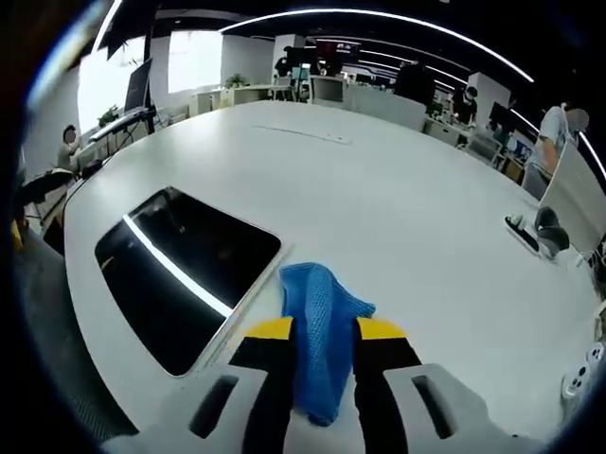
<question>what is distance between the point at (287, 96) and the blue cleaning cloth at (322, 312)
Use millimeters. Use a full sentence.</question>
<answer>A straight line from the point at (287, 96) to the blue cleaning cloth at (322, 312) would be 4453 millimeters long.</answer>
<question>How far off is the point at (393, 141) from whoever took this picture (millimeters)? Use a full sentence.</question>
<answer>The camera is separated from the point at (393, 141) by 538 millimeters.</answer>
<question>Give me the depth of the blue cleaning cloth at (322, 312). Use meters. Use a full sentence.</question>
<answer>From the viewpoint of this photo, the blue cleaning cloth at (322, 312) is 0.104 meters away.</answer>
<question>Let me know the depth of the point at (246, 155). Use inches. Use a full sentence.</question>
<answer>The estimated depth of the point at (246, 155) from the camera is 13.3 inches.</answer>
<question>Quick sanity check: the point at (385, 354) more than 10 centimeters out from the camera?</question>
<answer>nope</answer>
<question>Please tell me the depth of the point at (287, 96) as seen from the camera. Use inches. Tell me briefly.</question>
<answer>The depth of the point at (287, 96) is 136.9 inches.</answer>
